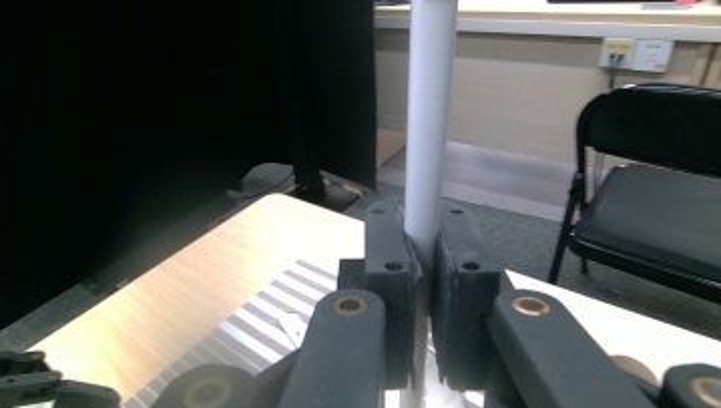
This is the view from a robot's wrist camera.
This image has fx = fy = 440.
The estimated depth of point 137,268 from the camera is 1.61 m.
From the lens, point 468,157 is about 2.14 m away.
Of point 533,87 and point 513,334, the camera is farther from point 533,87.
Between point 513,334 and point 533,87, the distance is 1.56 m.
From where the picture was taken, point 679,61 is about 1.15 m away.
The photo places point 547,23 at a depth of 1.31 m.
